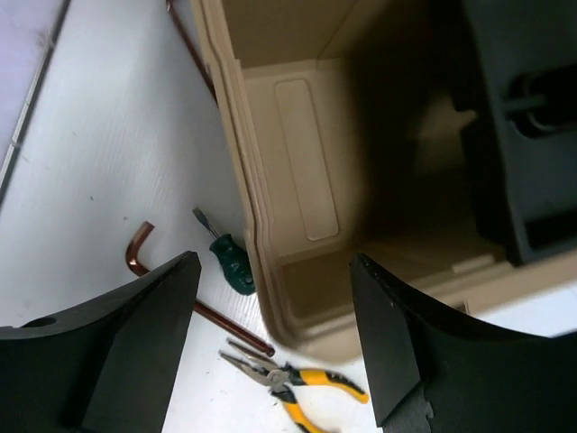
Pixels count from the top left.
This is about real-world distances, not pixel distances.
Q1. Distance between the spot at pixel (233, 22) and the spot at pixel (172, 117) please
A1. 12.0 cm

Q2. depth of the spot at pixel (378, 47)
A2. 35.4 cm

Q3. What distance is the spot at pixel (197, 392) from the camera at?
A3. 34.9 cm

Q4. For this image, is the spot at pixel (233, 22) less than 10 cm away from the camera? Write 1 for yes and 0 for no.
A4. 0

